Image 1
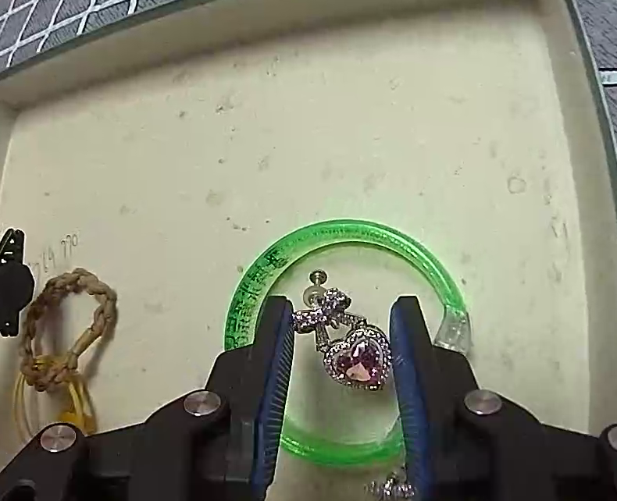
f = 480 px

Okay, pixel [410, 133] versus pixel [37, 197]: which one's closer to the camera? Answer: Pixel [410, 133].
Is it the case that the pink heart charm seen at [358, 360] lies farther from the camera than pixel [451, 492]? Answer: Yes.
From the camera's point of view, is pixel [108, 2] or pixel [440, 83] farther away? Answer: Pixel [108, 2].
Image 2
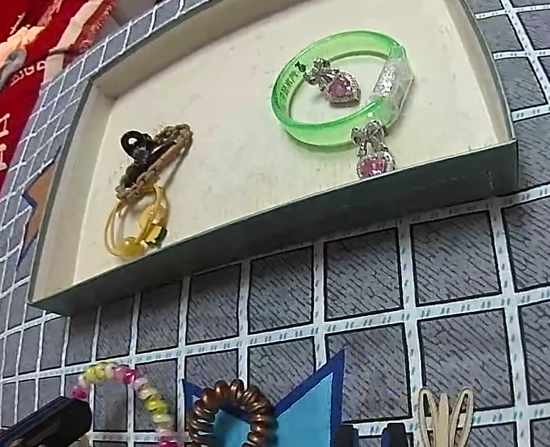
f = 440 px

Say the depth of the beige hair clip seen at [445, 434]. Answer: 134 mm.
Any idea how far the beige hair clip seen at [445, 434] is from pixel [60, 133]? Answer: 456 mm.
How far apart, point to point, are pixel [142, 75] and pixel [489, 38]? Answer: 273 mm.
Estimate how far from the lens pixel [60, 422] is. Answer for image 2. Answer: 180 mm.
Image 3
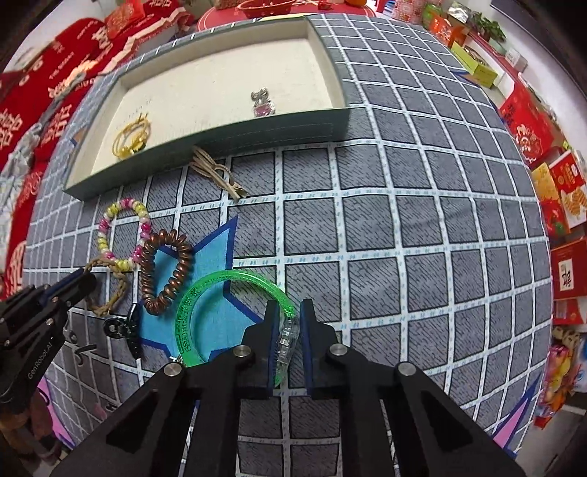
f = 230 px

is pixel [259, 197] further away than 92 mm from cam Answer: Yes.
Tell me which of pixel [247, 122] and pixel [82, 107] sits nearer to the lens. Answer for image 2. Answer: Pixel [247, 122].
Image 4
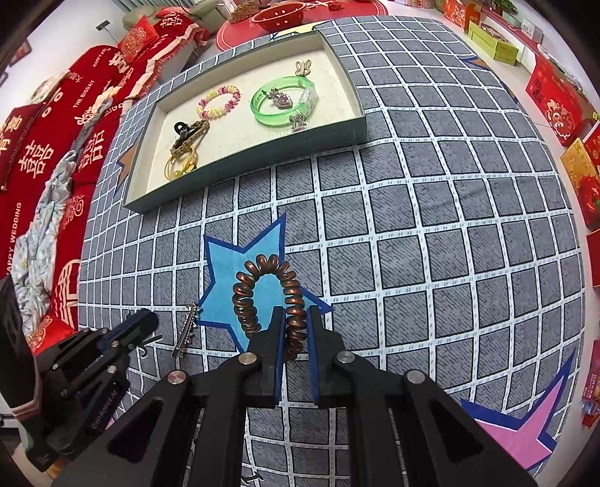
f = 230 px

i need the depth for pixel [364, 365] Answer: 73 mm.
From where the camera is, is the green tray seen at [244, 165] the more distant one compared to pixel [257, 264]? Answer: Yes.
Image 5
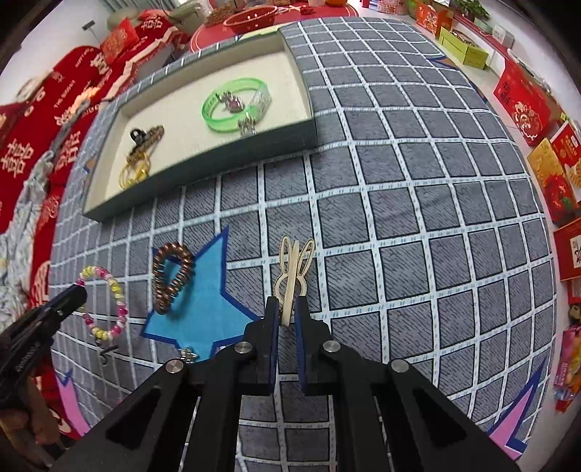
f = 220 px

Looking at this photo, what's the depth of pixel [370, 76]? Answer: 180 mm.
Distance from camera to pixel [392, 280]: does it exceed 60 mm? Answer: Yes.
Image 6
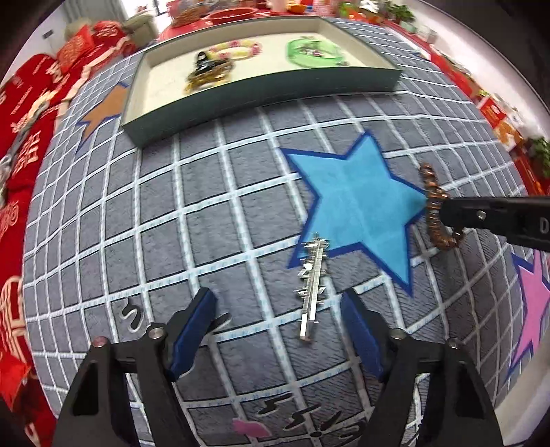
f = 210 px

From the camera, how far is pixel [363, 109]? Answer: 168 mm.
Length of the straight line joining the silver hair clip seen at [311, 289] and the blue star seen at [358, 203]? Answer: 67 mm.
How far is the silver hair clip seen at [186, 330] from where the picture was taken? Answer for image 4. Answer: 200 mm.
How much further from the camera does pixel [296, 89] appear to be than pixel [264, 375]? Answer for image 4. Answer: 145 mm.
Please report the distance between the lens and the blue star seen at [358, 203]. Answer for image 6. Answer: 138 mm.
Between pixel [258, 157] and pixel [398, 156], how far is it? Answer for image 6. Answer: 118 mm.
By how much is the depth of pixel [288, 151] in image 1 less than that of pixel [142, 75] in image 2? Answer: 189 mm.
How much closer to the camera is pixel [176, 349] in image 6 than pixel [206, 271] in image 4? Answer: 143 mm.
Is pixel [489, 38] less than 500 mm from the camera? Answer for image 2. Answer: Yes.
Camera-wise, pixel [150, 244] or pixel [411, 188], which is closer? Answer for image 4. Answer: Pixel [411, 188].
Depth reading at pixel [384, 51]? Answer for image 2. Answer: 225 mm.
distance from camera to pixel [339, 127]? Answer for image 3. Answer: 138 mm.
